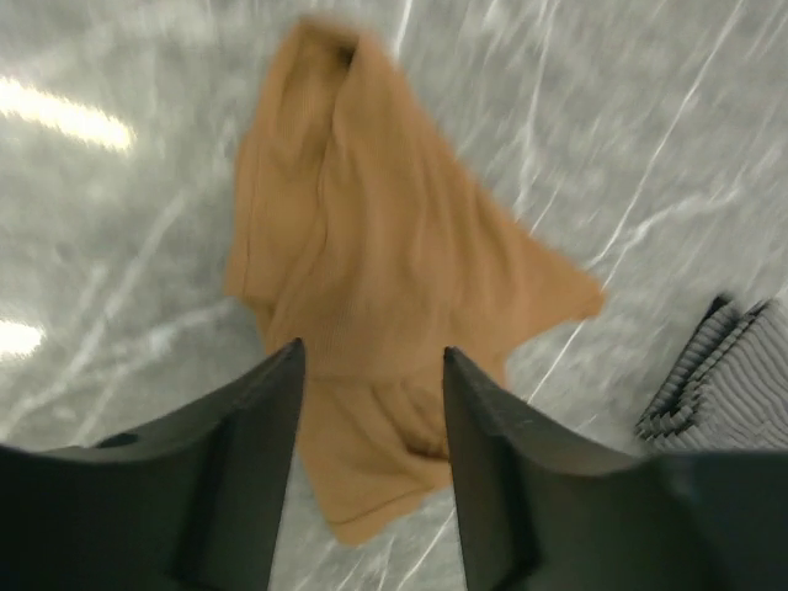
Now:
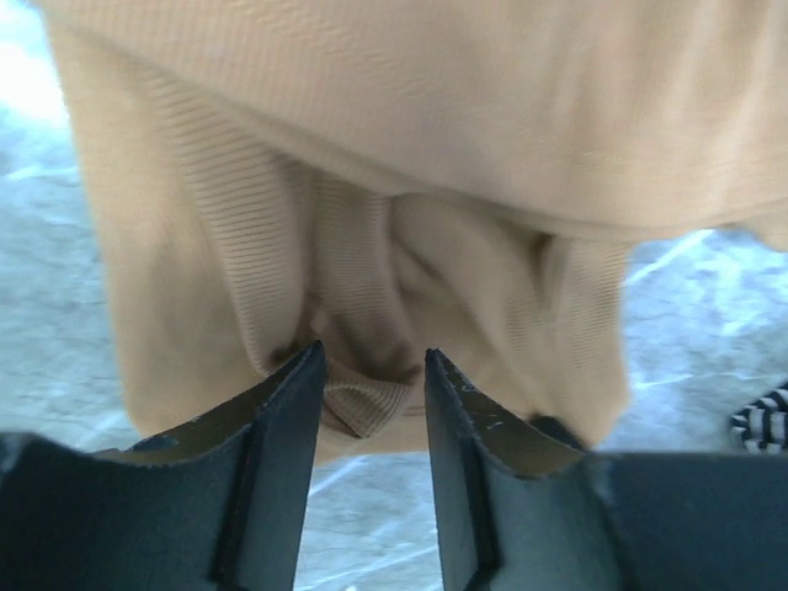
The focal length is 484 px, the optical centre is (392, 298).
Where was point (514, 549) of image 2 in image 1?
on the gripper
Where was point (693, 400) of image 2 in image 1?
[607, 427]
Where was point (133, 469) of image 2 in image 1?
on the gripper
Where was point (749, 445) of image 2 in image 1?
[651, 440]
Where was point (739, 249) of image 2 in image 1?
[585, 349]
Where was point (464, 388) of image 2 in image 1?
on the gripper
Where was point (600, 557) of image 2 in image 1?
on the gripper
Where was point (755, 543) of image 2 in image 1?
on the gripper
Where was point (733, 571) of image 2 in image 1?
on the gripper
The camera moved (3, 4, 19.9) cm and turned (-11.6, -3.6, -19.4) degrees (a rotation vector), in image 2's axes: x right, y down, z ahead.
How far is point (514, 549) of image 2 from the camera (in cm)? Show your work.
In image 1: it moves with the camera, so can't triangulate
Estimated depth ~ 5.2 cm
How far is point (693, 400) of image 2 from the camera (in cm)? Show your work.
In image 1: (607, 427)
Lens distortion: small
Corrected for the turn = (607, 427) rotated by (11.6, 3.6, 19.4) degrees = (594, 397)
Disparity in x = 594 - 693 = -99 px
Pixels from centre = 594 - 392 = 202 px
Depth = (focal length * move right - pixels from centre * move ahead) / disparity = (484 * 3 - 202 * 19.9) / (-99) = (1452 - 4019.8) / (-99) = -2567.8 / (-99) = 25.9 cm
